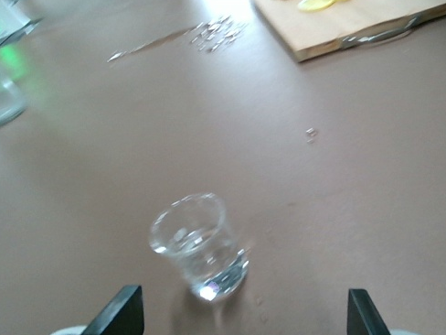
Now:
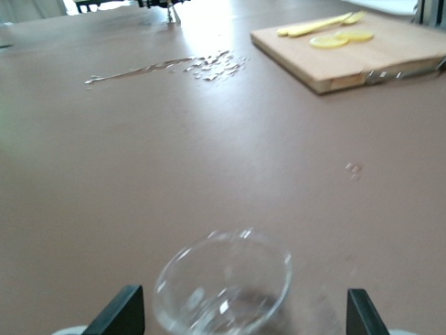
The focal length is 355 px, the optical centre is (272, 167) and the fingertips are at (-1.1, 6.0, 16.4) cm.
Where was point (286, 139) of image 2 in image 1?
[265, 109]
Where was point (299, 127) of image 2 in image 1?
[277, 97]
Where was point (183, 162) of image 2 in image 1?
[186, 135]
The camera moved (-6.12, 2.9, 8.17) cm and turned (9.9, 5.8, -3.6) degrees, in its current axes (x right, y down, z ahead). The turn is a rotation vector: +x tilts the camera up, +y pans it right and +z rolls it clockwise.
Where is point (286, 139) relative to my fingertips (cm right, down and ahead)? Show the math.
Match in image 1: (265, 109)
Lens distortion: small
Without the rotation = (265, 109) rotated by (-9.9, -5.8, 3.6) degrees = (231, 169)
Shift in x = 231 - 286 = -55 px
Pixels from centre = 231 - 272 = -41 px
Depth = (focal length * move right - pixels from centre * move ahead) / shift = (355 * (-6.12) - (-41) * 8.17) / (-55) = (-2172.6 - (-334.97)) / (-55) = -1837.63 / (-55) = 33.4 cm
Right of the camera = (x - centre x) * depth / focal length = (286 - 272) * 33.4 / 355 = 1.3 cm
Down from the camera = (y - centre y) * depth / focal length = (139 - 167) * 33.4 / 355 = -2.6 cm
Offset = (right, down, depth) - fingertips = (1.3, -2.6, 33.4) - (-1.1, 6.0, 16.4) = (2.4, -8.6, 17.0) cm
Would the fingertips close on that exact spot? no
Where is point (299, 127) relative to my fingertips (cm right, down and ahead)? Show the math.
Match in image 1: (277, 97)
Lens distortion: small
Without the rotation = (277, 97) rotated by (-9.9, -5.8, 3.6) degrees = (244, 158)
Shift in x = 244 - 299 = -55 px
Pixels from centre = 244 - 272 = -28 px
Depth = (focal length * move right - pixels from centre * move ahead) / shift = (355 * (-6.12) - (-28) * 8.17) / (-55) = (-2172.6 - (-228.76)) / (-55) = -1943.84 / (-55) = 35.3 cm
Right of the camera = (x - centre x) * depth / focal length = (299 - 272) * 35.3 / 355 = 2.7 cm
Down from the camera = (y - centre y) * depth / focal length = (127 - 167) * 35.3 / 355 = -4.0 cm
Offset = (right, down, depth) - fingertips = (2.7, -4.0, 35.3) - (-1.1, 6.0, 16.4) = (3.8, -10.0, 18.9) cm
Would the fingertips close on that exact spot? no
